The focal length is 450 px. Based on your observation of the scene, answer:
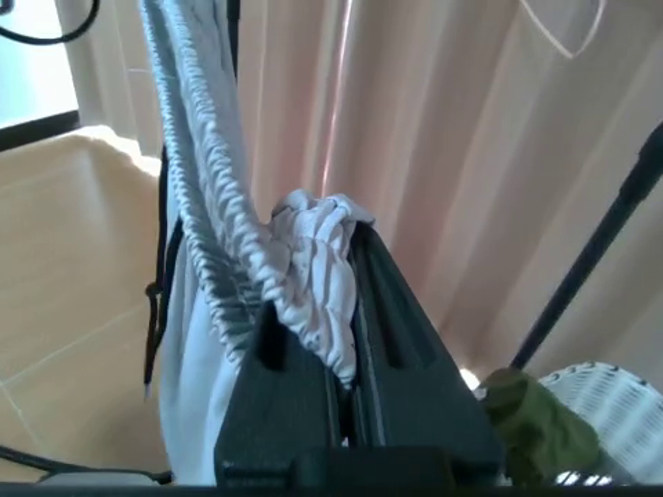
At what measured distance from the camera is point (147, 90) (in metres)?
1.338

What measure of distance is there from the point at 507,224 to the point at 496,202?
0.158 feet

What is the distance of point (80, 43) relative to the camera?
4.590 feet

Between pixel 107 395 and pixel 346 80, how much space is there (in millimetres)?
894

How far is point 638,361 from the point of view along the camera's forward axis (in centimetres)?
87.0

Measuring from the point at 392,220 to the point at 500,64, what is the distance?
39.7 cm

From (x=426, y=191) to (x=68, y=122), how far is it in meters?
1.725

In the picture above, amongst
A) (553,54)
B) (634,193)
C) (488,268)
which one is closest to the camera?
(634,193)

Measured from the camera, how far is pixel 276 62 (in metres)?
0.920

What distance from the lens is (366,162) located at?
983 mm

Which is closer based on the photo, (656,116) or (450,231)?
(656,116)

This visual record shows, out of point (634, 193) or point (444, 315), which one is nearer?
point (634, 193)

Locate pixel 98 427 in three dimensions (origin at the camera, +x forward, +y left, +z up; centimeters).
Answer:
(96.9, 52.6, -40.6)

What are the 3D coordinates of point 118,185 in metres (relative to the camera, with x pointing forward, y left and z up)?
(1.564, 0.772, 0.228)

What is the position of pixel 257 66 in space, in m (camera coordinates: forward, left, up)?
(1.041, 0.174, 0.427)

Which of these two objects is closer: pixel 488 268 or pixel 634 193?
pixel 634 193

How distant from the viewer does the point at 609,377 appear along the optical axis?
70.2cm

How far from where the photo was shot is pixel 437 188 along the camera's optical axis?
910 millimetres

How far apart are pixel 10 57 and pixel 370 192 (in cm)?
161.1

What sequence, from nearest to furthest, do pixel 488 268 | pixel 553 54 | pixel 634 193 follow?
1. pixel 634 193
2. pixel 553 54
3. pixel 488 268

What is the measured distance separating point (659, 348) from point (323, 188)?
2.401ft

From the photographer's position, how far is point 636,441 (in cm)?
67.4

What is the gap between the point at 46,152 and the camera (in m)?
1.700
